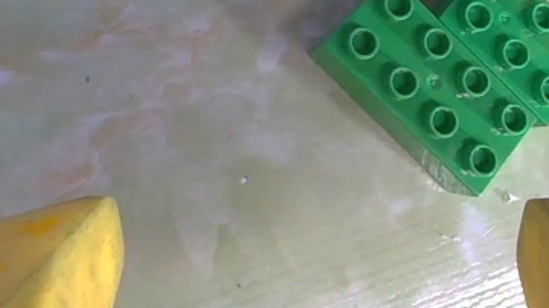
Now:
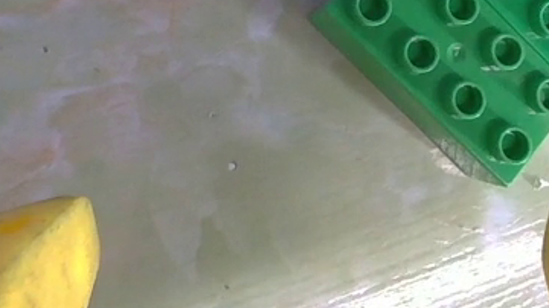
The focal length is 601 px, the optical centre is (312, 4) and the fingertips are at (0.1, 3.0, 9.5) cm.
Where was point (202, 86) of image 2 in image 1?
[219, 111]
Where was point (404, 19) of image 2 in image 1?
[390, 53]
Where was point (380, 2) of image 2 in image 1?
[369, 39]
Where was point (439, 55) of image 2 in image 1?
[419, 84]
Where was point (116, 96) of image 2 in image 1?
[146, 119]
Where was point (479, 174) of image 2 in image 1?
[455, 188]
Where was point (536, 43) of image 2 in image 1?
[500, 74]
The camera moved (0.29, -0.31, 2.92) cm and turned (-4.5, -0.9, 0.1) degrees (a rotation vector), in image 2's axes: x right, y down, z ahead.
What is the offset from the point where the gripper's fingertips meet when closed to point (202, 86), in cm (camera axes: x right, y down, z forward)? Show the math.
In image 1: (219, 111)
Lens distortion: small
With the camera's turn undone = (219, 111) rotated by (4.5, 0.9, -0.1) degrees = (230, 63)
Parallax in x = 230 - 202 = 28 px
Pixels from centre = 230 - 312 = -82 px
Depth = (focal length * move right - pixels from centre * move ahead) / parallax = (601 * 0.29 - (-82) * 2.92) / 28 = (174.29 - (-239.44)) / 28 = 413.73 / 28 = 14.8 cm
Right of the camera = (x - centre x) * depth / focal length = (202 - 312) * 14.8 / 601 = -2.7 cm
Down from the camera = (y - centre y) * depth / focal length = (86 - 4) * 14.8 / 601 = 2.0 cm
From the fingertips = (right, down, depth) - fingertips = (-2.7, 2.0, 14.8) - (0.1, 3.0, 9.5) = (-2.8, -1.0, 5.3) cm
Would the fingertips close on that exact spot? no
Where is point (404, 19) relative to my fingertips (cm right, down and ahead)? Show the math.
In image 1: (390, 53)
Lens distortion: small
With the camera's turn undone = (390, 53) rotated by (4.5, 0.9, -0.1) degrees = (399, 6)
Parallax in y = 6 - 19 = -13 px
Pixels from centre = 6 - 4 = 2 px
Depth = (focal length * move down - pixels from centre * move ahead) / parallax = (601 * (-0.31) - 2 * 2.92) / (-13) = (-186.31 - 5.84) / (-13) = -192.15 / (-13) = 14.8 cm
Right of the camera = (x - centre x) * depth / focal length = (404 - 312) * 14.8 / 601 = 2.3 cm
Down from the camera = (y - centre y) * depth / focal length = (19 - 4) * 14.8 / 601 = 0.4 cm
From the fingertips = (right, down, depth) - fingertips = (2.3, 0.4, 14.8) - (0.1, 3.0, 9.5) = (2.2, -2.6, 5.3) cm
Would the fingertips close on that exact spot? no
